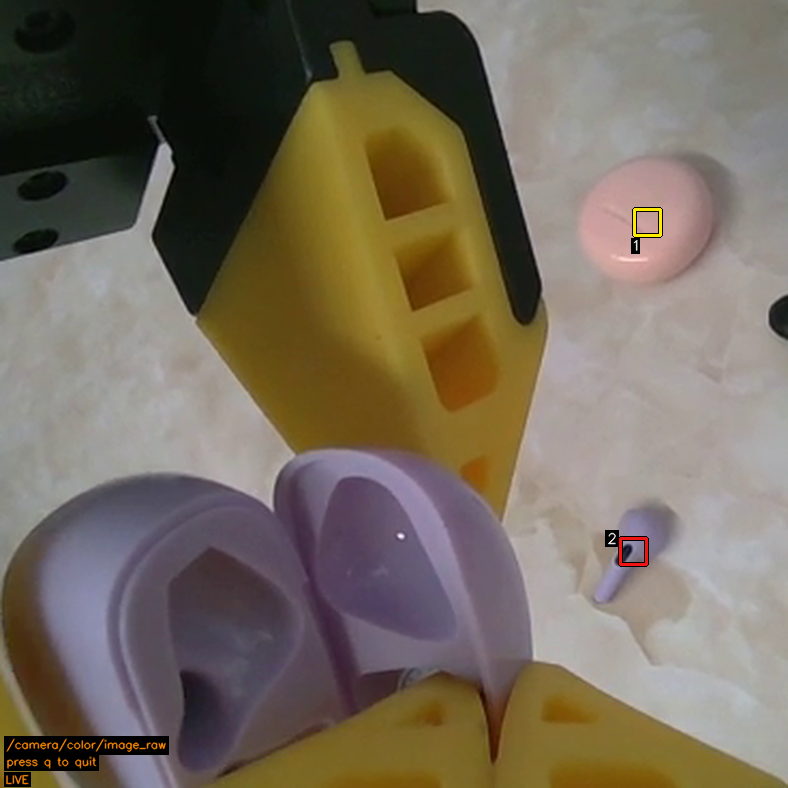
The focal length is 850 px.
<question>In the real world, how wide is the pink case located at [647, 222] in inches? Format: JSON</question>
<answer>{"estimate_in": 1.9}</answer>
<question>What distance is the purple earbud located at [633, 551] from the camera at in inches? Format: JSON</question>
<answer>{"estimate_in": 10.4}</answer>
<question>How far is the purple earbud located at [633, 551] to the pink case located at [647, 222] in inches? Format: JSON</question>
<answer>{"estimate_in": 4.5}</answer>
